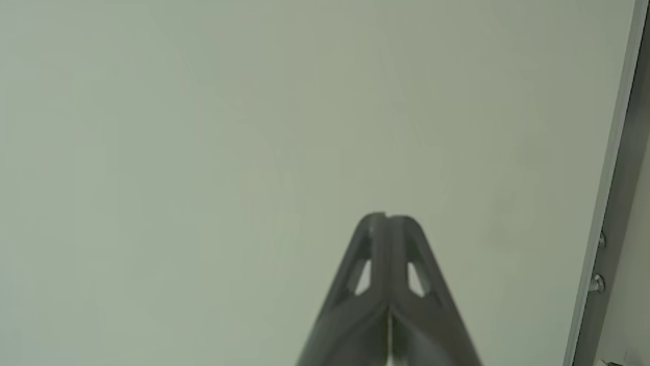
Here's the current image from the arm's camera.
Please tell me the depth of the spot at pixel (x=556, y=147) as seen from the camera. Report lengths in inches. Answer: The camera is 25.9 in from the spot at pixel (x=556, y=147).
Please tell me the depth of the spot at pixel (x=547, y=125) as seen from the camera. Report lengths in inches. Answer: The camera is 25.3 in from the spot at pixel (x=547, y=125).
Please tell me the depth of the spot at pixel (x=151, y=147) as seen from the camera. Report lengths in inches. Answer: The camera is 25.1 in from the spot at pixel (x=151, y=147).
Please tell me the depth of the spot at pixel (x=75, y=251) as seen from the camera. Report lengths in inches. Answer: The camera is 27.9 in from the spot at pixel (x=75, y=251).
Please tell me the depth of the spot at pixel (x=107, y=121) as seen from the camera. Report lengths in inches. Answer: The camera is 24.5 in from the spot at pixel (x=107, y=121).
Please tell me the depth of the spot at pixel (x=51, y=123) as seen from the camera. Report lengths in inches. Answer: The camera is 24.6 in from the spot at pixel (x=51, y=123).
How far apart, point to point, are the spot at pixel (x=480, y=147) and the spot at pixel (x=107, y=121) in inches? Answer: Looks like 18.0 in.
